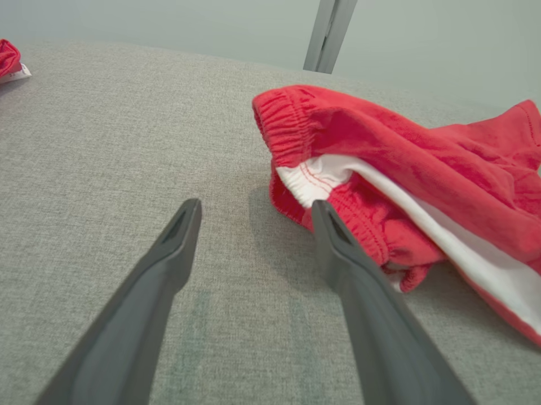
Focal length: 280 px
Now find how far the garment seen at (422, 152) is from pixel (145, 287).
approx. 118 mm
Say whether pixel (119, 185) sits closer to the lens than the garment seen at (422, 152) does.
nope
How far is pixel (413, 87) to pixel (119, 185)?
approx. 775 mm
Check: pixel (399, 237) nearer than 200 mm to camera?
yep
Please tell me the depth of pixel (497, 294) as seen from the camera.
approx. 141 mm
Pixel (93, 261) — depth?
approx. 137 mm
What's farther from the viewpoint: pixel (145, 287) or pixel (413, 87)?
pixel (413, 87)
